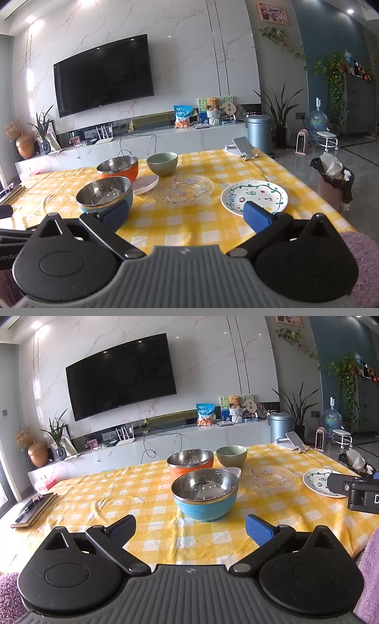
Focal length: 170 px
[INFO] farther of the lined bin at <335, 182> and point <293, 100>: point <293, 100>
[INFO] farther of the stand at <242, 148> and point <105, 155>: point <105, 155>
[INFO] point <310, 74> camera depth: 1.7 metres
[INFO] the lined bin at <335, 182> / point <293, 100> distance: 1.6 metres
[INFO] point <183, 135> depth estimate: 1.7 metres
[INFO] depth at point <116, 155>: 1.7 metres
[INFO] point <113, 81> distance to camera: 1.6 metres
[INFO] point <305, 71> camera range: 1.7 metres
